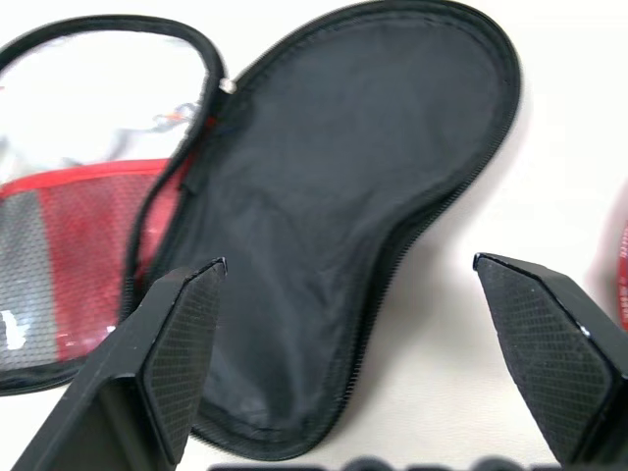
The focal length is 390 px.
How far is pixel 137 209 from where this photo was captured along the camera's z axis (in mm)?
210

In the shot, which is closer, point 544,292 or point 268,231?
point 544,292

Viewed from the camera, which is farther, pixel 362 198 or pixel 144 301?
pixel 362 198

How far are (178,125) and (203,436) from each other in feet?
0.64

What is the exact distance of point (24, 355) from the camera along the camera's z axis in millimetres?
192

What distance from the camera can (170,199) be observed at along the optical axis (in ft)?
0.70

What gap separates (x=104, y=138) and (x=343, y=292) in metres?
0.20

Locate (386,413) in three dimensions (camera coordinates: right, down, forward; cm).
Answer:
(3.0, 6.8, 14.6)

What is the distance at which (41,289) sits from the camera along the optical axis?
207mm

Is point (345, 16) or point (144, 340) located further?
point (345, 16)

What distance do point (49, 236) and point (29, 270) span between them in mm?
21

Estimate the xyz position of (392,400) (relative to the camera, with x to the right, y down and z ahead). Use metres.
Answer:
(0.033, 0.064, 0.147)

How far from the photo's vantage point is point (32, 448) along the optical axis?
0.05 meters

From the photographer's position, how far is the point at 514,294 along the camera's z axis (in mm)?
84

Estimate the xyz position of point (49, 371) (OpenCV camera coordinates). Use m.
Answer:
(-0.125, 0.066, 0.183)

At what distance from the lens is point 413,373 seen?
0.488 feet

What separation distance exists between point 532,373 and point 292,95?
0.21m

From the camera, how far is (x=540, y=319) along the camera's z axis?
74 millimetres

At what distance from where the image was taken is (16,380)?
186mm

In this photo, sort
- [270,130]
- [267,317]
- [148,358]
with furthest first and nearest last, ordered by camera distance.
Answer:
[270,130] > [267,317] > [148,358]

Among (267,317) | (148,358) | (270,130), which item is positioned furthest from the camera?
(270,130)

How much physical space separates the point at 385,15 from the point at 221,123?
13.1cm
